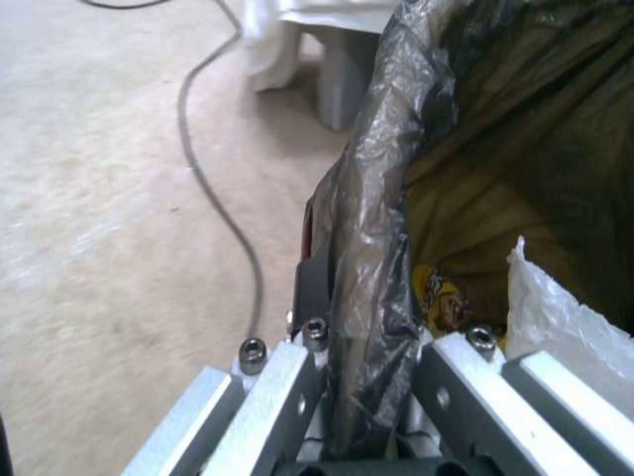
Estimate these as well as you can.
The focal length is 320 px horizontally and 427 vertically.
Quick sanity check: the surface at x=109, y=32 more than 600 millimetres out from the camera? True or false?
=> True
Which has the lower depth value, the surface at x=34, y=269 or the surface at x=158, y=22?
=> The surface at x=34, y=269
Which is nearest the camera out of the surface at x=19, y=404 and the surface at x=86, y=253?
=> The surface at x=19, y=404
Which one is less deep in the scene, the surface at x=101, y=237 or the surface at x=168, y=26?
=> The surface at x=101, y=237
Q: distance between the surface at x=109, y=32 and the surface at x=158, y=22? (in mm)
=> 116 millimetres
